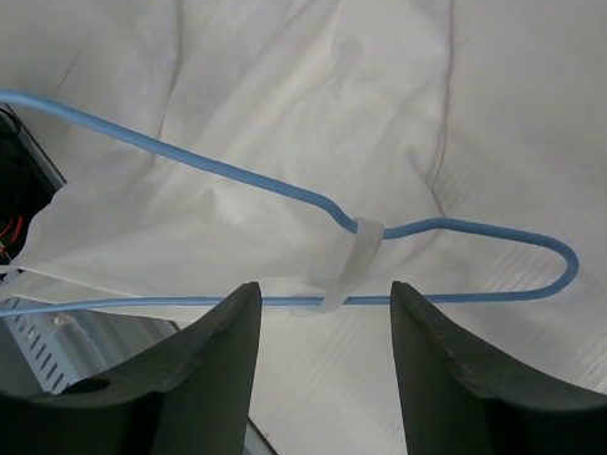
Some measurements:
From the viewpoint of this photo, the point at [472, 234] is 0.251 m away.
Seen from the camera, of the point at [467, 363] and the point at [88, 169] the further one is the point at [88, 169].
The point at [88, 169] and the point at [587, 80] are 0.359 m apart.
